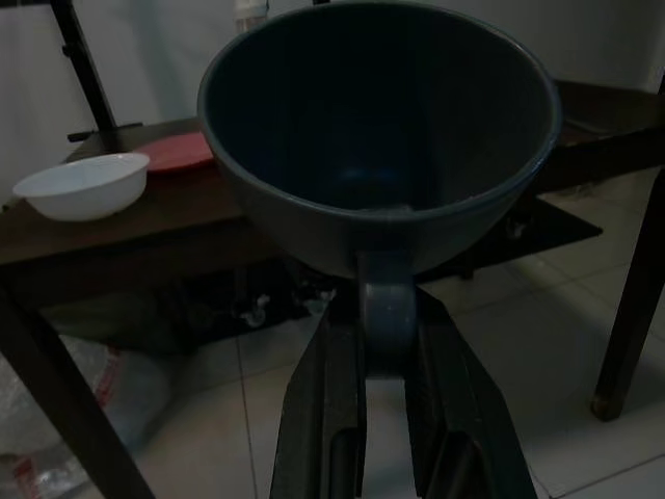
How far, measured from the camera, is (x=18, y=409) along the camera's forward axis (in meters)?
0.800

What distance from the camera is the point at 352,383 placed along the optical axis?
0.073 metres

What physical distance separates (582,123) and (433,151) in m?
0.558

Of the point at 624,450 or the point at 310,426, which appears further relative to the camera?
the point at 624,450

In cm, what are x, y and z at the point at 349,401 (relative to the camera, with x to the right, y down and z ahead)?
(0.3, 2.6, 7.0)

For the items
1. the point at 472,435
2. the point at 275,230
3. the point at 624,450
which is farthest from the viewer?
the point at 624,450

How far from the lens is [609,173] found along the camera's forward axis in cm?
55.7

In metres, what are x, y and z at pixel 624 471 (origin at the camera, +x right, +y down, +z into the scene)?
(0.565, 0.431, 0.809)

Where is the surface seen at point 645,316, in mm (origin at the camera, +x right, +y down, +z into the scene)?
(588, 129, 782)

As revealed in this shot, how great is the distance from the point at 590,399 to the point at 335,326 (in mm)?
1076

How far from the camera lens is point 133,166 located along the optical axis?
54.1cm

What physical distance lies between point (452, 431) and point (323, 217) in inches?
1.77

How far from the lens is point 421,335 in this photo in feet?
0.266

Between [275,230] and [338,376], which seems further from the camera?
[275,230]

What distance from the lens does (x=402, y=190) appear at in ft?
0.559

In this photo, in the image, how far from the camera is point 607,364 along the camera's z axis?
842mm

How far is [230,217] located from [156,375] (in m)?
0.753

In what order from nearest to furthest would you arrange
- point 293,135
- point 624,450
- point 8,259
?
point 293,135, point 8,259, point 624,450

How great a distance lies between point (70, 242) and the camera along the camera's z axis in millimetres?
436

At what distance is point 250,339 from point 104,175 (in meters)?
0.760

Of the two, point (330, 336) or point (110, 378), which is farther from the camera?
point (110, 378)

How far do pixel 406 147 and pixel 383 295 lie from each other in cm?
9.5

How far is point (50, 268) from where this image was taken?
0.428 meters
